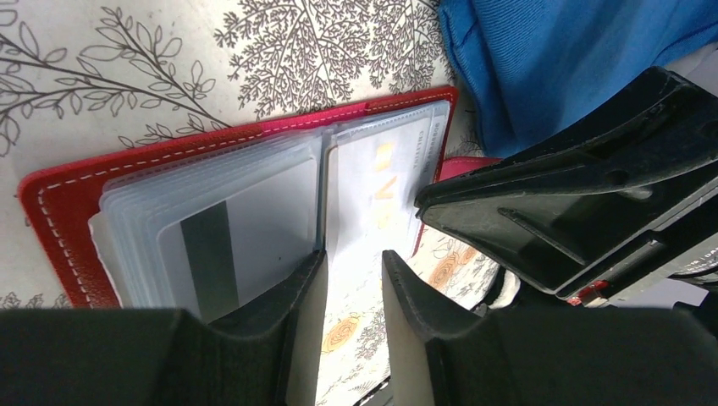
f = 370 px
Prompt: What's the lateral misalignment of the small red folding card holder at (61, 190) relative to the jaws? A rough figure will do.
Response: Roughly 0.07 meters left.

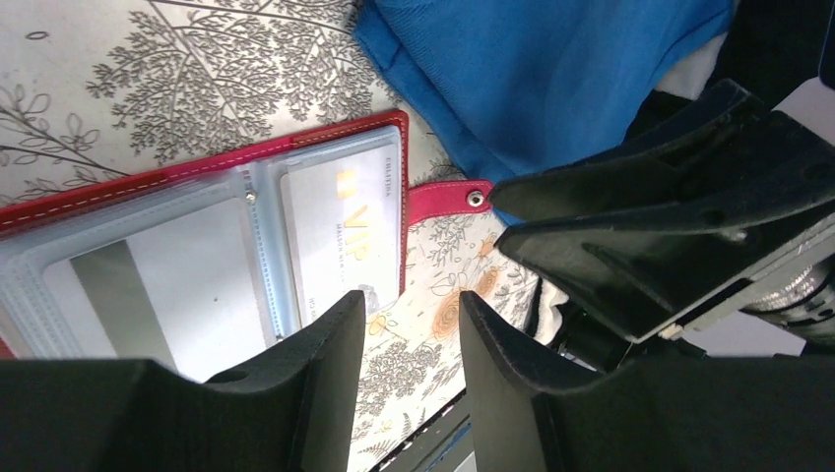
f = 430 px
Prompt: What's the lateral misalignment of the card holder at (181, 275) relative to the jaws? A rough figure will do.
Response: Roughly 0.08 meters left.

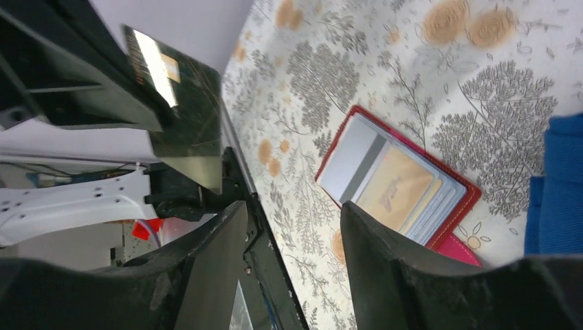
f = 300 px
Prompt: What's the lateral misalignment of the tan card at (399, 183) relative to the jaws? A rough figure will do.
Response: Roughly 0.09 meters right.

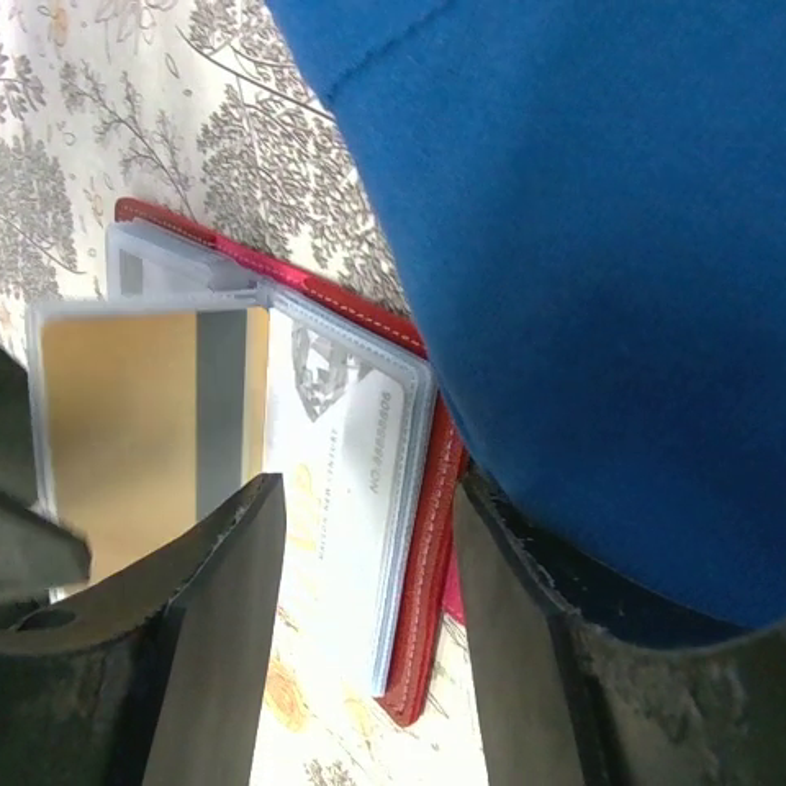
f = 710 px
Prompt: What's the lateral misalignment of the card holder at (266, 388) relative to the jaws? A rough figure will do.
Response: Roughly 0.03 meters left.

